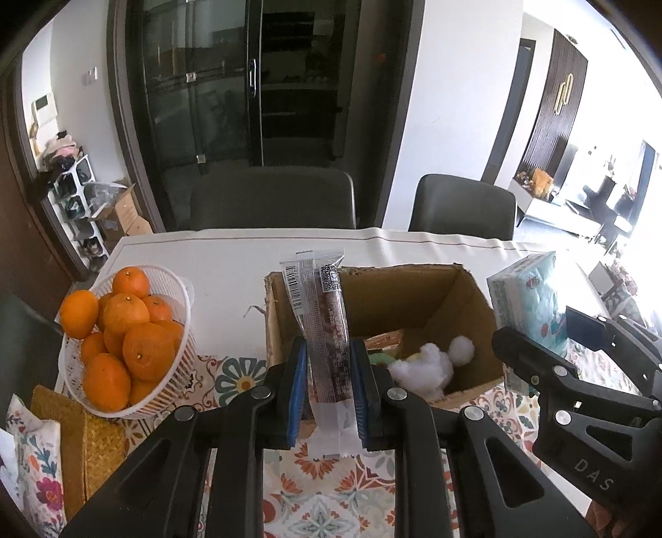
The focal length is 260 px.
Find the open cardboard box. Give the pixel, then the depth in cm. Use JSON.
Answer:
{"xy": [476, 306], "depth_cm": 26.3}

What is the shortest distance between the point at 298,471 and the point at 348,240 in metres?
0.44

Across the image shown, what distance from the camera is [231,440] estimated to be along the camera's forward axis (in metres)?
0.06

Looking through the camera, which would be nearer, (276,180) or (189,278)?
(189,278)

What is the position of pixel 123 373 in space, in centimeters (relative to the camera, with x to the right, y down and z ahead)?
(-24.0, 10.8, 21.1)

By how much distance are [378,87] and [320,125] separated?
5.274 ft

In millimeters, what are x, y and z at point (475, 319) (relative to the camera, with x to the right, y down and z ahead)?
(176, 46, 266)

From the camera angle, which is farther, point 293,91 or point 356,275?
point 293,91

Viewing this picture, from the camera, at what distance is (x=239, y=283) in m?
0.44

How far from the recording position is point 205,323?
0.38 metres

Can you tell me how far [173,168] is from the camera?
4.069ft

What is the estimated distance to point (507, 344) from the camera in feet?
0.34

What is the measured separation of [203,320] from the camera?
38.0 cm

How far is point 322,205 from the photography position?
1.748 ft

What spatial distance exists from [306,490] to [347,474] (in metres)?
0.06

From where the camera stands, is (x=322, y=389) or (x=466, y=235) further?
(x=466, y=235)

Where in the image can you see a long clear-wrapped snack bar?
[325,327]

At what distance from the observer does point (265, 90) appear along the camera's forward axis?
7.291 feet

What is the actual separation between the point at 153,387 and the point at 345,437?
25.3cm
